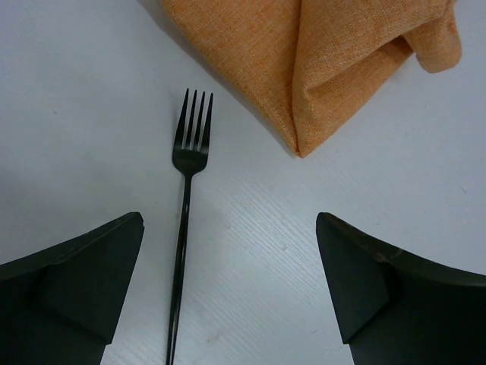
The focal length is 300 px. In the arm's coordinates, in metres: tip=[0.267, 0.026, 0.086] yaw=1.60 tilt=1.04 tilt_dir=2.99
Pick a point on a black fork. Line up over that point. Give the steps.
Black fork: at (186, 175)
Spot straight below the gripper: (206, 220)
Error right in the image ≈ -0.016 m
Error up in the image ≈ 0.033 m
Image right, in the arm's axes = (cos(yaw), sin(yaw)) = (cos(1.60), sin(1.60)) = (-0.029, 1.000)
Image up, in the arm's axes = (-sin(yaw), cos(yaw)) = (-1.000, -0.029)
Move = error right × image right + error up × image up = -0.016 × (-0.029, 1.000) + 0.033 × (-1.000, -0.029) = (-0.033, -0.017) m
Target = tip + move = (0.267, 0.026) + (-0.033, -0.017) = (0.234, 0.009) m
Distance to move = √((-0.033)² + (-0.017)²) = 0.037 m
Lined up before the move (within 0.02 m)? 0.037 ≥ 0.02, so no
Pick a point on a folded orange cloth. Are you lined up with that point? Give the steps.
Folded orange cloth: at (319, 61)
Spot straight below the gripper: (206, 220)
Error right in the image ≈ 0.069 m
Error up in the image ≈ 0.109 m
Image right, in the arm's axes = (cos(yaw), sin(yaw)) = (cos(1.60), sin(1.60)) = (-0.029, 1.000)
Image up, in the arm's axes = (-sin(yaw), cos(yaw)) = (-1.000, -0.029)
Move = error right × image right + error up × image up = 0.069 × (-0.029, 1.000) + 0.109 × (-1.000, -0.029) = (-0.111, 0.066) m
Target = tip + move = (0.267, 0.026) + (-0.111, 0.066) = (0.156, 0.092) m
Distance to move = √((-0.111)² + 0.066²) = 0.129 m
Lined up (within 0.02 m)? 0.129 ≥ 0.02, so no
